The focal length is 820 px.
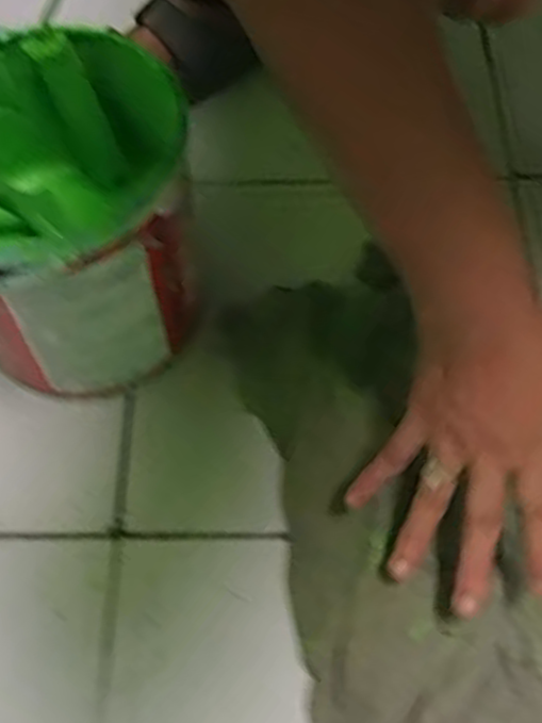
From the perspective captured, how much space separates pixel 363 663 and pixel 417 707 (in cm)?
3.8

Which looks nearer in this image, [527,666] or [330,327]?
[527,666]

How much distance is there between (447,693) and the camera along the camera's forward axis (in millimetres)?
475

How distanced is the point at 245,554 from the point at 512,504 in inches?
7.21

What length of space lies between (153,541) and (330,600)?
12.5 cm

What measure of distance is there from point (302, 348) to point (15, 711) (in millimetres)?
298

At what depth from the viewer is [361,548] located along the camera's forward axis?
1.692 feet

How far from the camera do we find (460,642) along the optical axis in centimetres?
49.0

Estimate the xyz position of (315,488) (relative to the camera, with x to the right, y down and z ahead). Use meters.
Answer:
(0.029, 0.082, 0.540)

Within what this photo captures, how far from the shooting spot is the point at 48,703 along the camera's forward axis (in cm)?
51.1

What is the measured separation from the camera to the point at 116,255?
46.8 centimetres

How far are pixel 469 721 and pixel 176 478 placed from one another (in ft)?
0.784

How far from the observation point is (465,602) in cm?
46.4

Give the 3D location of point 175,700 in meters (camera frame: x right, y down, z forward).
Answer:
(-0.060, 0.209, 0.512)

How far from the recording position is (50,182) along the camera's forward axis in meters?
0.611

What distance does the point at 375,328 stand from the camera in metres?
0.579

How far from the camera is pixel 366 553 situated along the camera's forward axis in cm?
51.4

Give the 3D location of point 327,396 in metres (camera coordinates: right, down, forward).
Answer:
(0.038, 0.023, 0.560)
